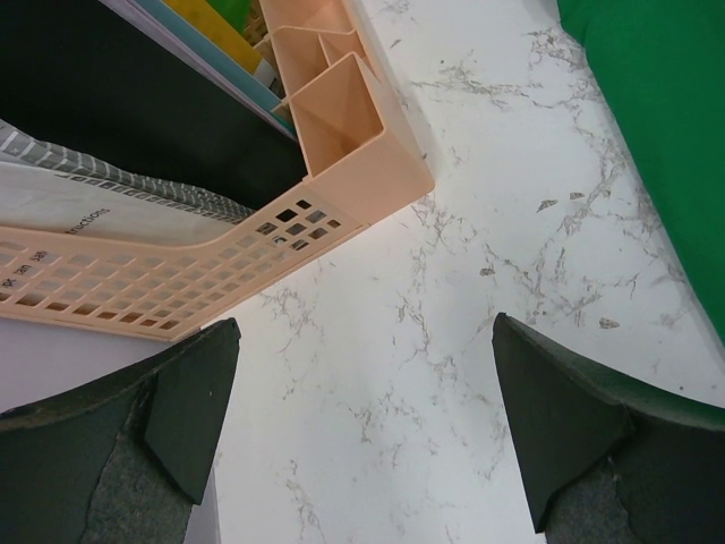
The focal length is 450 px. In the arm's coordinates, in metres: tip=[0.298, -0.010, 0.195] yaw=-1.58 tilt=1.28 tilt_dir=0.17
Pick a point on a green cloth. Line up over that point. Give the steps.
Green cloth: pixel (655, 51)
Spot straight below the gripper: (504, 382)
Offset right in the image: about 0.127 m
Offset up in the image: about 0.204 m
Image right, in the arm's axes = (cos(yaw), sin(yaw)) = (cos(-1.58), sin(-1.58)) = (-0.009, -1.000)
Image up, in the arm's axes = (-sin(yaw), cos(yaw)) = (1.000, -0.009)
Move = offset right * image right + offset up * image up = 0.127 * (-0.009, -1.000) + 0.204 * (1.000, -0.009) = (0.203, -0.129) m
Target = tip + move = (0.298, -0.010) + (0.203, -0.129) = (0.501, -0.139) m
Distance to move = sqrt(0.203^2 + (-0.129)^2) = 0.241 m
Already lined up (within 0.02 m)? 0.241 >= 0.02, so no
